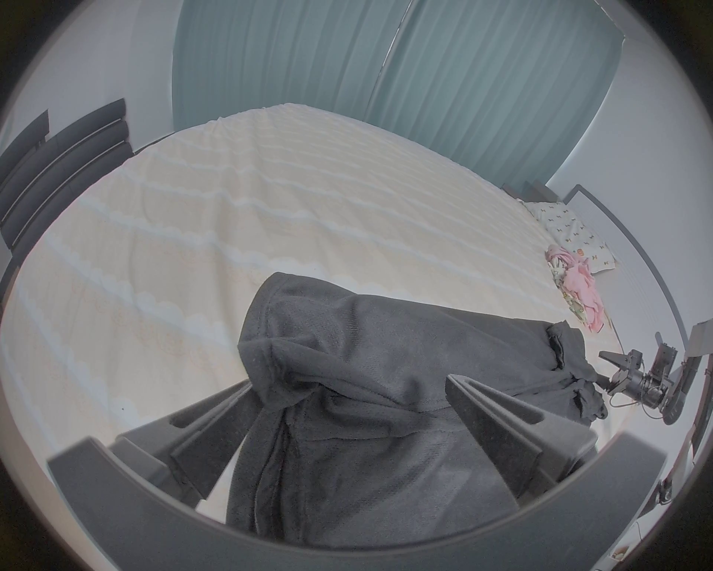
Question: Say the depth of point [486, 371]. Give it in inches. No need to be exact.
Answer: 6 inches.

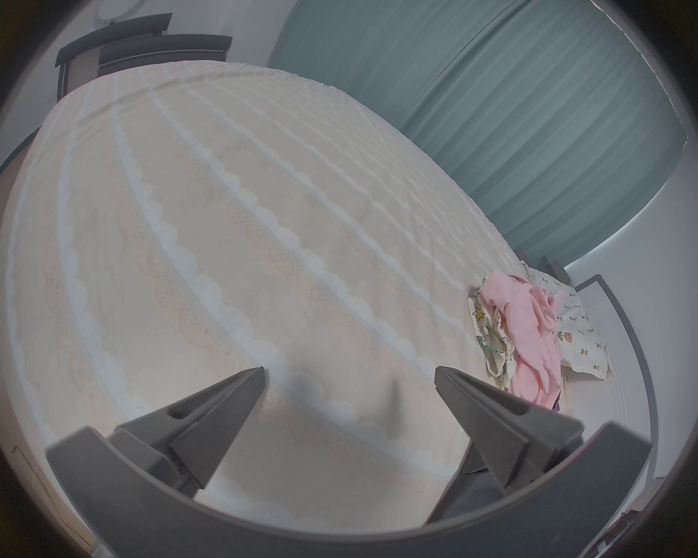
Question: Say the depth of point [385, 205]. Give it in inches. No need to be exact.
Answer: 11 inches.

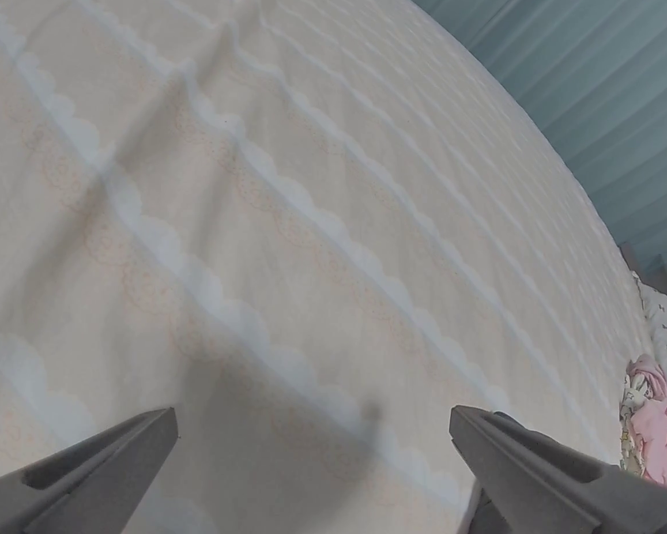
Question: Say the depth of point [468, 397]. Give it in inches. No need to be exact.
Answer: 7 inches.

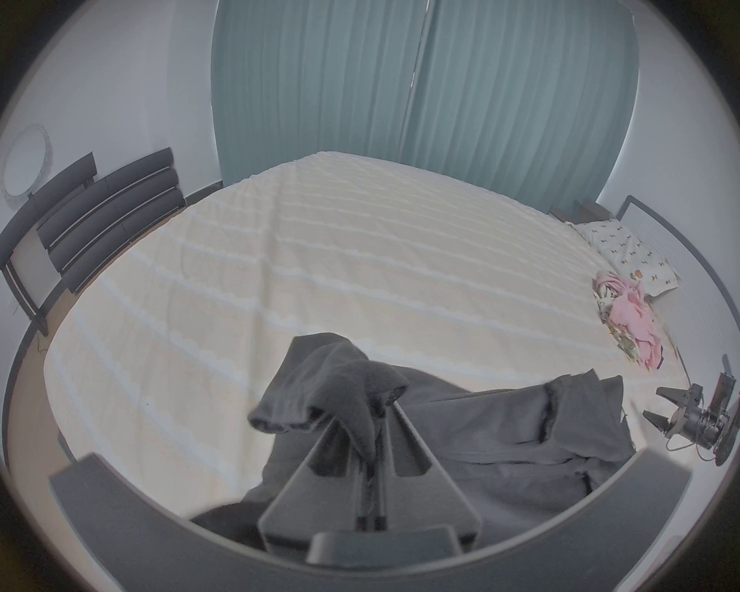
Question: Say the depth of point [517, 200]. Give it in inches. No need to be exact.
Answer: 48 inches.

